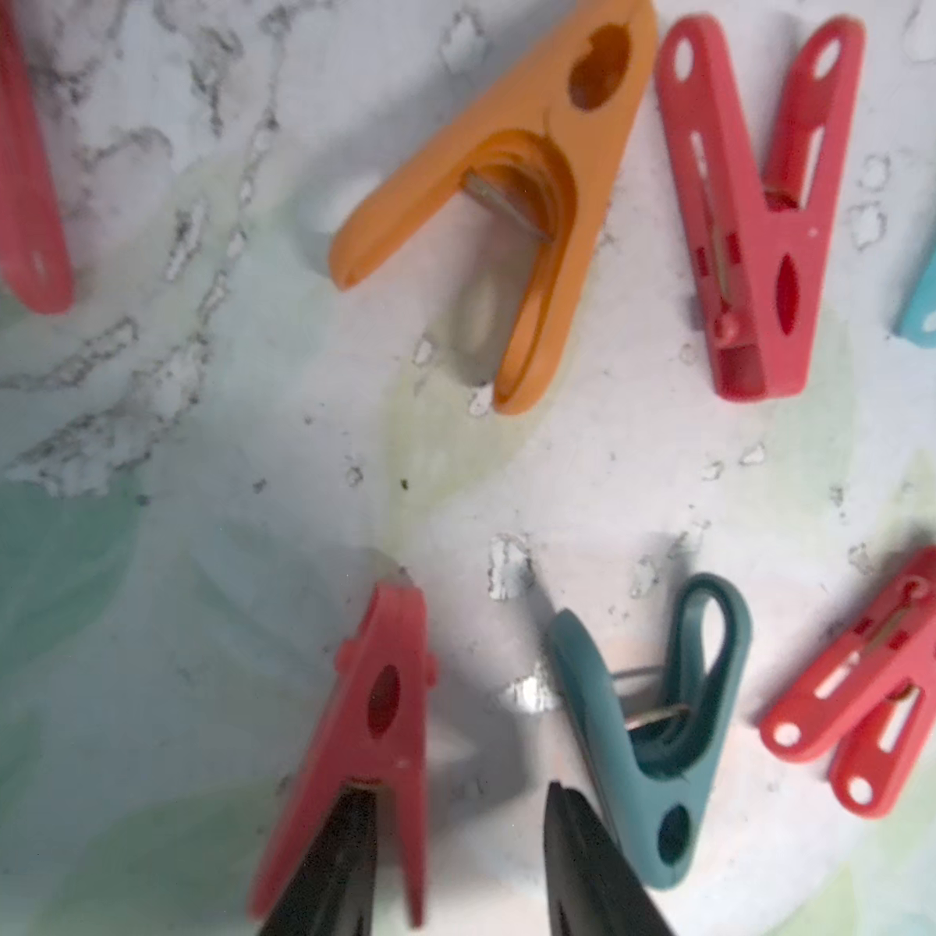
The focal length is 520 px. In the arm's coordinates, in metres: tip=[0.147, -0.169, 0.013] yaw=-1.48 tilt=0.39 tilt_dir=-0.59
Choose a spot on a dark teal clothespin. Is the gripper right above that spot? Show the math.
Dark teal clothespin: at (656, 762)
Spot straight below the gripper: (456, 784)
Error right in the picture ≈ 0.036 m
Error up in the picture ≈ 0.005 m
Picture right, in the arm's axes = (cos(yaw), sin(yaw)) = (cos(-1.48), sin(-1.48)) = (0.091, -0.996)
Picture up, in the arm's axes = (-sin(yaw), cos(yaw)) = (0.996, 0.091)
Move = error right * picture right + error up * picture up = 0.036 * (0.091, -0.996) + 0.005 * (0.996, 0.091) = (0.008, -0.035) m
Target = tip + move = (0.147, -0.169) + (0.008, -0.035) = (0.155, -0.204) m
Length of the move = sqrt(0.008^2 + (-0.035)^2) = 0.036 m
Lined up (within 0.02 m)? 0.036 >= 0.02, so no
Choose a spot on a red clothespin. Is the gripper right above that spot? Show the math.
Red clothespin: at (869, 693)
Spot straight below the gripper: (456, 784)
Error right in the picture ≈ 0.081 m
Error up in the picture ≈ 0.013 m
Picture right, in the arm's axes = (cos(yaw), sin(yaw)) = (cos(-1.48), sin(-1.48)) = (0.091, -0.996)
Picture up, in the arm's axes = (-sin(yaw), cos(yaw)) = (0.996, 0.091)
Move = error right * picture right + error up * picture up = 0.081 * (0.091, -0.996) + 0.013 * (0.996, 0.091) = (0.020, -0.079) m
Target = tip + move = (0.147, -0.169) + (0.020, -0.079) = (0.167, -0.248) m
Length of the move = sqrt(0.020^2 + (-0.079)^2) = 0.081 m
Lined up (within 0.02 m)? 0.081 >= 0.02, so no
